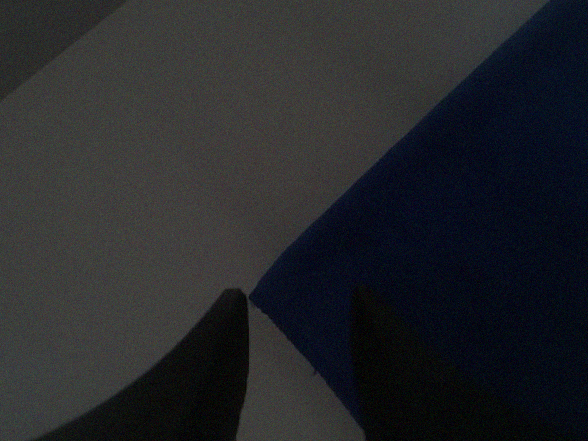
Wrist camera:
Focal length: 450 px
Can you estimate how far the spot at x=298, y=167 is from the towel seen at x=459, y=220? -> 87 mm
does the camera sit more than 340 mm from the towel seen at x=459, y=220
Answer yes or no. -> No
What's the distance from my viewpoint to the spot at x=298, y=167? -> 241 mm
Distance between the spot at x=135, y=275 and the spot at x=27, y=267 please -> 72 mm
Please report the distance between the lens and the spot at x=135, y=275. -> 244 mm
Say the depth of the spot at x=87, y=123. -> 298 mm
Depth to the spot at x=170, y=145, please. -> 274 mm
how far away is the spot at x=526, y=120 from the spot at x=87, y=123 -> 257 mm
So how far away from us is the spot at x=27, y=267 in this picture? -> 264 mm
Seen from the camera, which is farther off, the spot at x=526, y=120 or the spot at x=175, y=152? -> The spot at x=175, y=152
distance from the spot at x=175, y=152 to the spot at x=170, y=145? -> 7 mm
